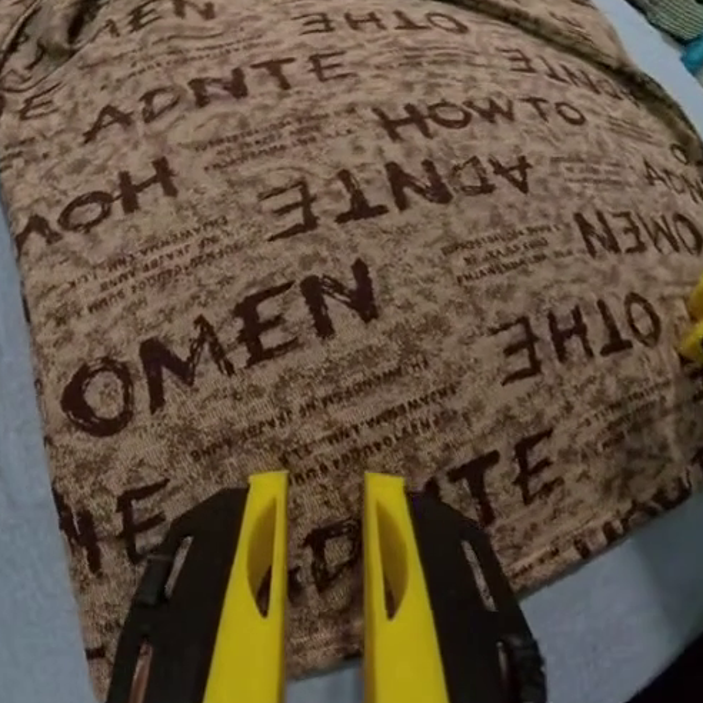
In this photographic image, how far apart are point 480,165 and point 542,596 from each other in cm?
26.0

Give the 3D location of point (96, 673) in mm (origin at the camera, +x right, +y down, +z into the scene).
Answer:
(-117, 135, 117)

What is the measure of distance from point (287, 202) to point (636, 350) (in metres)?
0.23

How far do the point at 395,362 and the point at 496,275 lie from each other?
0.269ft

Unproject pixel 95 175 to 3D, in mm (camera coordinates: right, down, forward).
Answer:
(-141, -114, 204)

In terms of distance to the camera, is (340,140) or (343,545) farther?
(340,140)

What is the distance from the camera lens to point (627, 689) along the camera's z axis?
0.595 ft

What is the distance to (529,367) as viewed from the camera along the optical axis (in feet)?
0.69

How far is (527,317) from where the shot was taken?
0.22 m

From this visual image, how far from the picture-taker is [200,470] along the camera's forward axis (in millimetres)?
166

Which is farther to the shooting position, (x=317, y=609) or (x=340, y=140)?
(x=340, y=140)

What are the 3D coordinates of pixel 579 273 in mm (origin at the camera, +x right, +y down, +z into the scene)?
(140, -57, 238)

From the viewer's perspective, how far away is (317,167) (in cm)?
22.5

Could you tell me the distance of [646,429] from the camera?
21.7 cm

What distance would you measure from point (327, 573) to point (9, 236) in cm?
26.7

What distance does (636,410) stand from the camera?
0.719ft

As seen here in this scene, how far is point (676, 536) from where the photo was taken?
0.21m

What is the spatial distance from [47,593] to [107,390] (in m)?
0.11

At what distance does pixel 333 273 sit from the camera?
0.21 m

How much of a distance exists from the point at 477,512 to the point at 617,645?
16.0 cm
